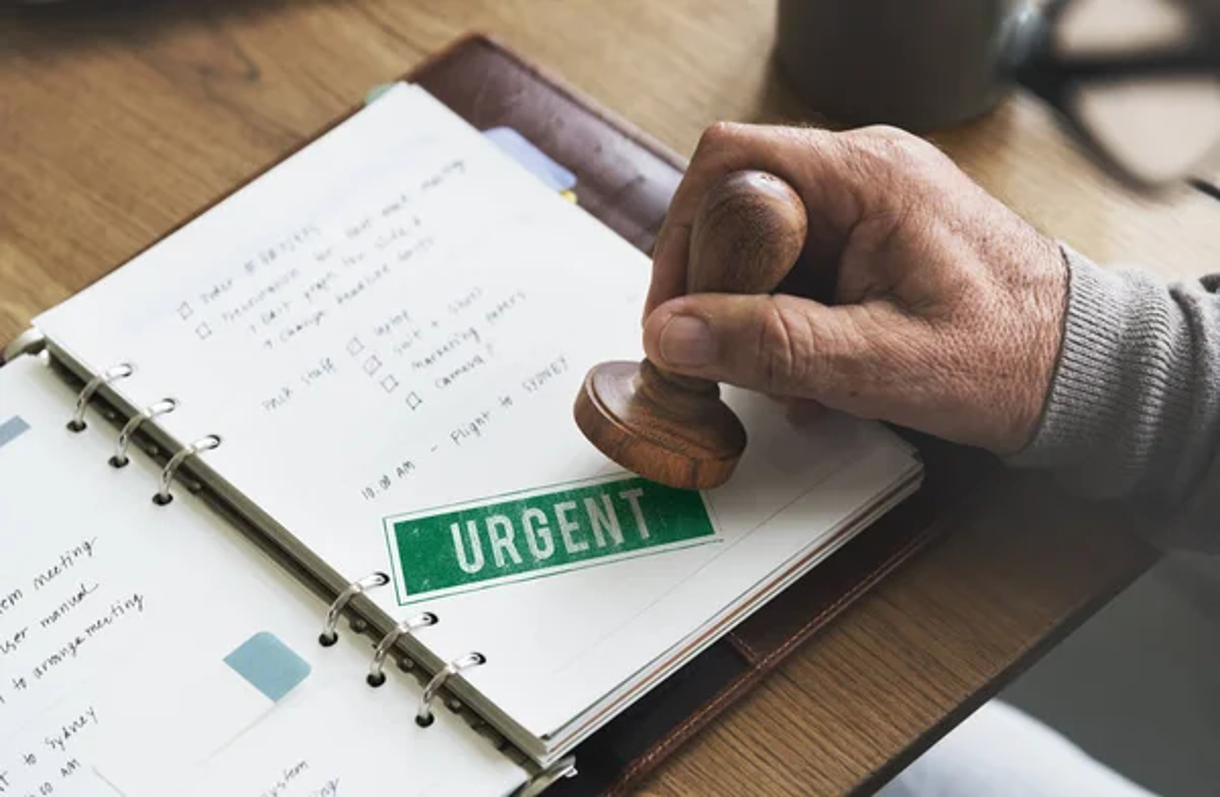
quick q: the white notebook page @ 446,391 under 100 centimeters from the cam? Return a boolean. True
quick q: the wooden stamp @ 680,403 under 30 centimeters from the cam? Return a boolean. False
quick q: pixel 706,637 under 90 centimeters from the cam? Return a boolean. True
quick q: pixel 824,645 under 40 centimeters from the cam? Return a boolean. False
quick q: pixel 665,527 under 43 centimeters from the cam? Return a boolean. False
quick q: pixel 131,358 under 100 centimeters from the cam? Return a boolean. True
